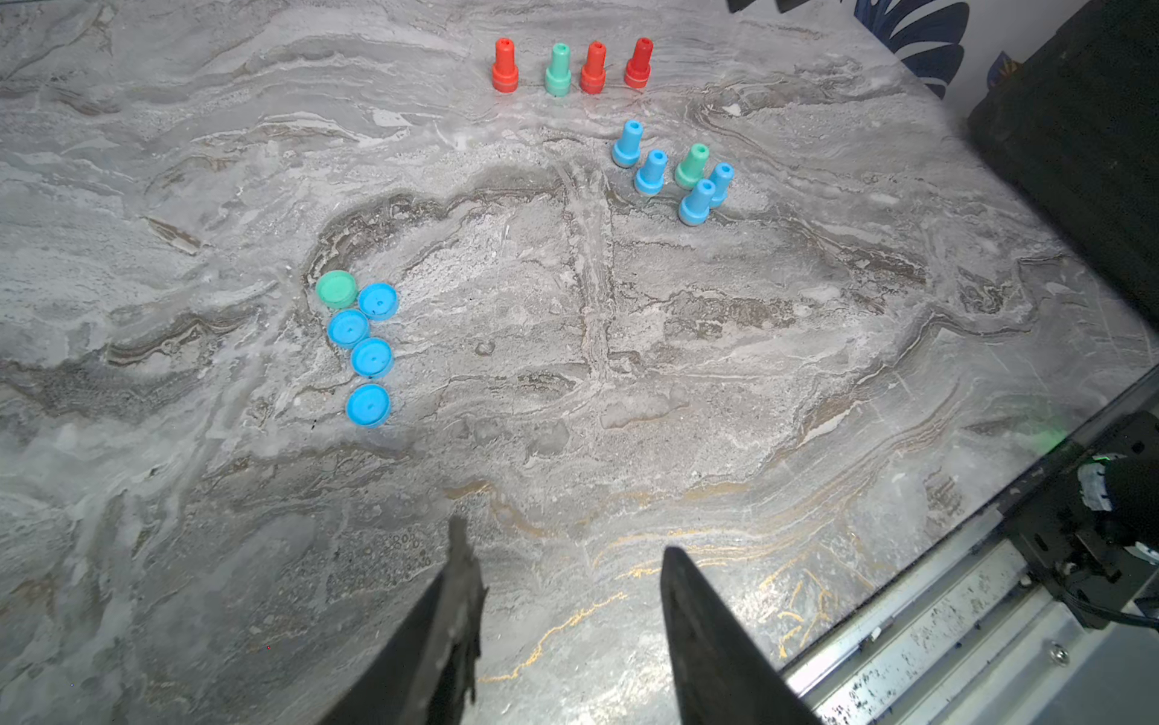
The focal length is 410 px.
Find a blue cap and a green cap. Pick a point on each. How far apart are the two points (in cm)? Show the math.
Blue cap: at (368, 406), depth ≈ 26.4 cm
Green cap: at (690, 172), depth ≈ 37.1 cm
Offset across the image ≈ 30.2 cm
Depth offset = 37.1 - 26.4 = 10.7 cm
Straight-line distance = √(offset across the image² + depth offset²) = √(30.2² + 10.7²) = 32.0 cm
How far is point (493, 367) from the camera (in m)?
0.291
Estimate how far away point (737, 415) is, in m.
0.302
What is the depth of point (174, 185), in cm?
31.5
